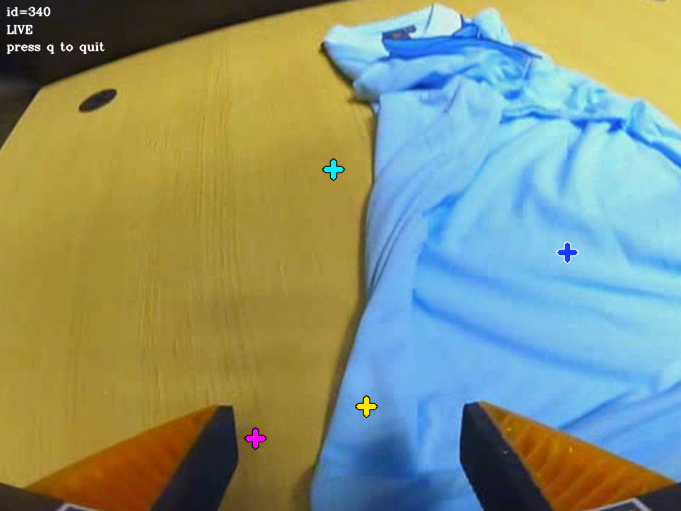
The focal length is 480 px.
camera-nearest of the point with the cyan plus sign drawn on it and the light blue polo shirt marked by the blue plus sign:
the light blue polo shirt marked by the blue plus sign
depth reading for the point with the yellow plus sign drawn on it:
20 centimeters
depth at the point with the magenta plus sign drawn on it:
20 centimeters
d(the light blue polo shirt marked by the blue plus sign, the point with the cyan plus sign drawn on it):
17 centimeters
